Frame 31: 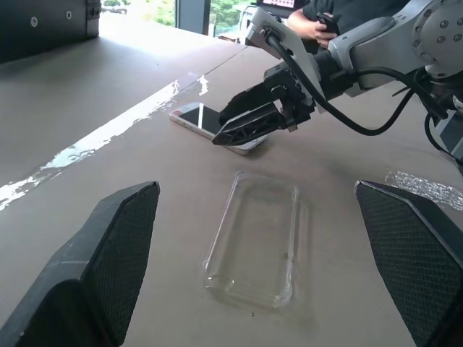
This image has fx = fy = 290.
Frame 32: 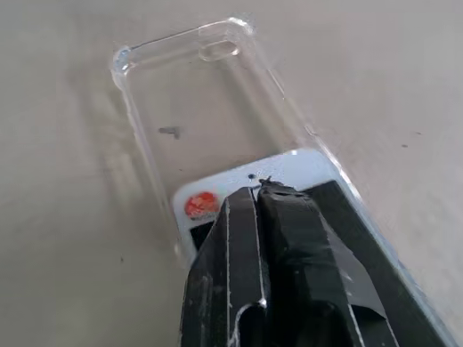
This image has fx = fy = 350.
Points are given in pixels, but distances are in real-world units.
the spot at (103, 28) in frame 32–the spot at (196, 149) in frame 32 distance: 3.0 in
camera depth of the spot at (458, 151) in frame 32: 5.1 in
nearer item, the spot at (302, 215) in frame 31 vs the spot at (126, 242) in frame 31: The spot at (126, 242) in frame 31
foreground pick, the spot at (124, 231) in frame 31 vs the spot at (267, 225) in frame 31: The spot at (124, 231) in frame 31
